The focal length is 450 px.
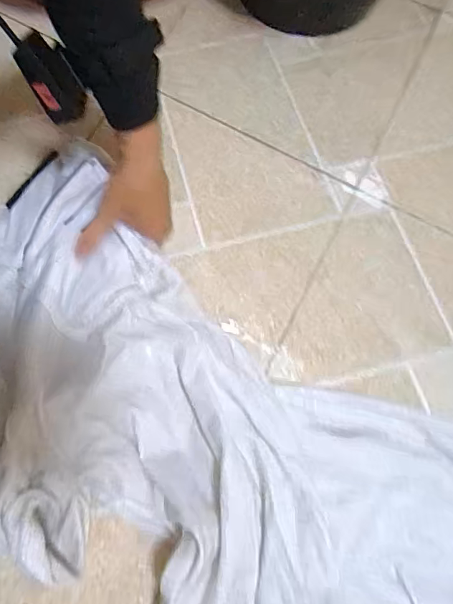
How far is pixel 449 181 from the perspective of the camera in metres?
0.538

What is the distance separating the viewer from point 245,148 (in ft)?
1.705

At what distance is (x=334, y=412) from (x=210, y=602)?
0.181m

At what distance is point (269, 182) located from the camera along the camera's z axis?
514mm

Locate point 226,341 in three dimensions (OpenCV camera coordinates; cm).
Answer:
(-0.4, 2.7, 43.8)

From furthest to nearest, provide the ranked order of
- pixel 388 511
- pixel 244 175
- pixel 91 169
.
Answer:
pixel 244 175 > pixel 388 511 > pixel 91 169

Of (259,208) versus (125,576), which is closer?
(125,576)

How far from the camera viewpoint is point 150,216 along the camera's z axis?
430mm

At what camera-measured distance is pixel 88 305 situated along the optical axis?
0.412m

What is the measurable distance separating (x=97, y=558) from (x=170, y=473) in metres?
0.100

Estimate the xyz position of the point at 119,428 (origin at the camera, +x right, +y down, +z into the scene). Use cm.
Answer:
(-9.8, 10.2, 42.4)

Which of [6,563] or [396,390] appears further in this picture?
[396,390]

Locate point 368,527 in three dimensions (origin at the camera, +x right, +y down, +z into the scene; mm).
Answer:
(109, 173, 463)

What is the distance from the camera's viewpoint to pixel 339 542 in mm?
457

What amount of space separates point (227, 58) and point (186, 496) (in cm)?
47.7

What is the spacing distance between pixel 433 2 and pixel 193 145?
377 mm

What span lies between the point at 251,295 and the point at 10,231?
26.3cm

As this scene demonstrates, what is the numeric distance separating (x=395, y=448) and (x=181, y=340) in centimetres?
20.8

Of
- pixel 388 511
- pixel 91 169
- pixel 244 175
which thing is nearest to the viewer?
pixel 91 169

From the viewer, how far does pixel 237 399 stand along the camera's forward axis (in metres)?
0.440

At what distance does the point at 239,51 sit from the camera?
0.533m

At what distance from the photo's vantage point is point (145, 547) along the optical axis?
446 millimetres
